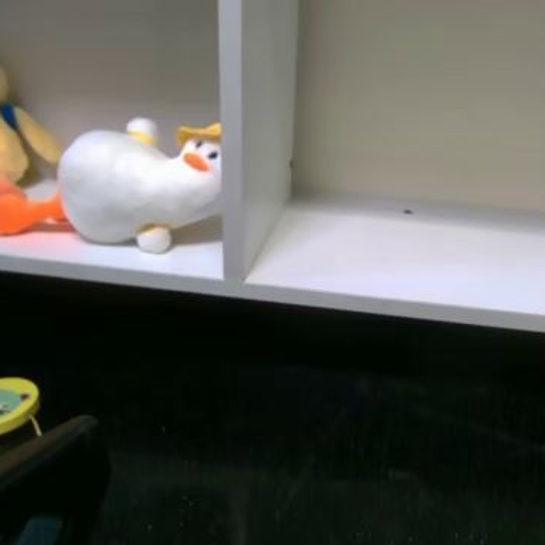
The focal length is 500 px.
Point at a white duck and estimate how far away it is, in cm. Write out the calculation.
Location: (137, 191)
Edge pixels: (99, 242), (108, 131)
Span in the image = sqrt((108 - 99)^2 + (242 - 131)^2) = 111 px
True span ≈ 7.2 cm
Depth = focal length * true span / span in the image = 500 * 7.2 / 111 = 32.4 cm
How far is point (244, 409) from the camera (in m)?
0.327
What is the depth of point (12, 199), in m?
0.336
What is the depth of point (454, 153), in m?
0.466
